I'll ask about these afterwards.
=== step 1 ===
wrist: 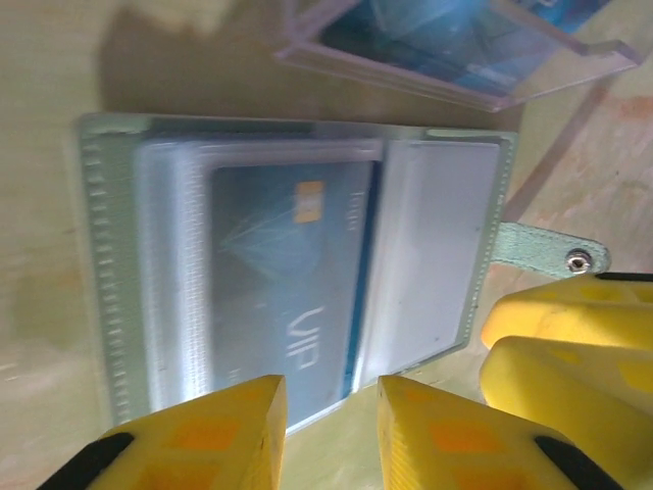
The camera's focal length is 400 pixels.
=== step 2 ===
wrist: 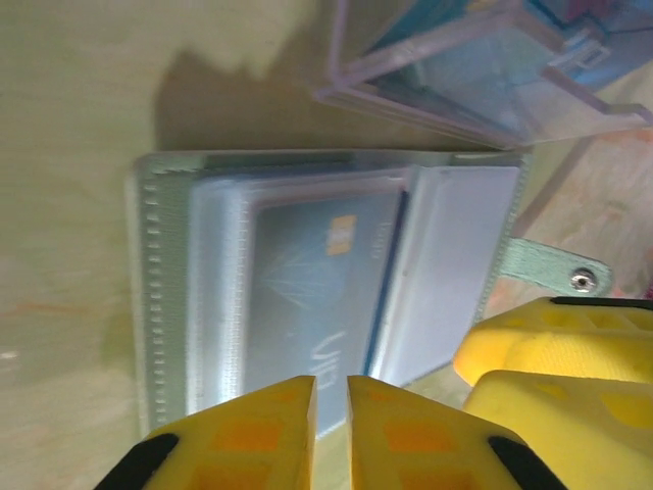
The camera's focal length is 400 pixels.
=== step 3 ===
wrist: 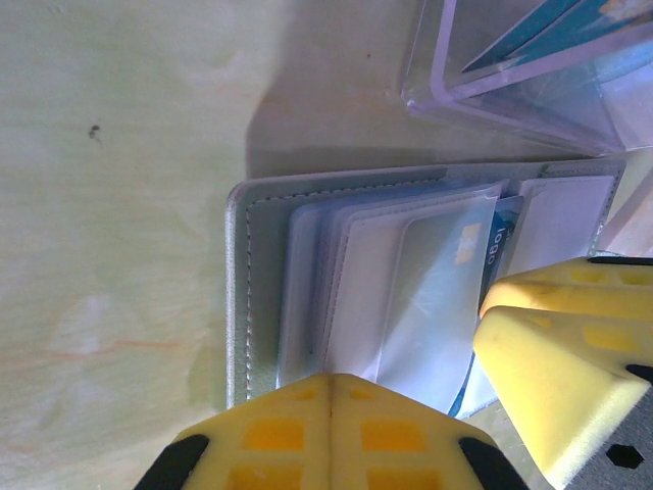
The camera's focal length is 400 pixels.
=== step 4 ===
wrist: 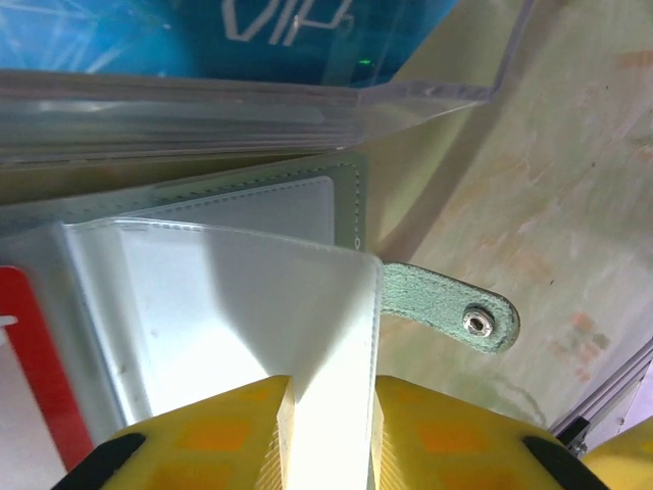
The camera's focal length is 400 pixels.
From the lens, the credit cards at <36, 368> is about 0.079 m away.
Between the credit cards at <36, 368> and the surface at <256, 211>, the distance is 0.057 m.
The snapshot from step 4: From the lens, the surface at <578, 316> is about 0.300 m away.
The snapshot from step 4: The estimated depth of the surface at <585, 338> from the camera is 0.332 m.
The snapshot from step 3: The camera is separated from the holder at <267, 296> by 0.083 m.
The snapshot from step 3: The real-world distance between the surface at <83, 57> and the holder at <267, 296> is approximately 0.051 m.
